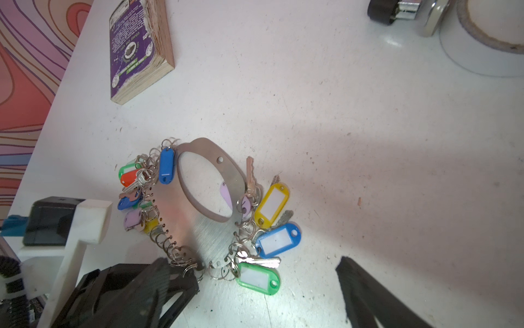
measured depth of the blue tag at (x=281, y=239):
7.3 inches
the green tag at (x=259, y=278) observed depth:
7.3 inches
width of the yellow tag at (x=270, y=207):
0.9 inches
the blue tag at (x=281, y=239) end-to-end length:
1.9 inches
the green tag at (x=259, y=278) major axis length:
1.7 inches
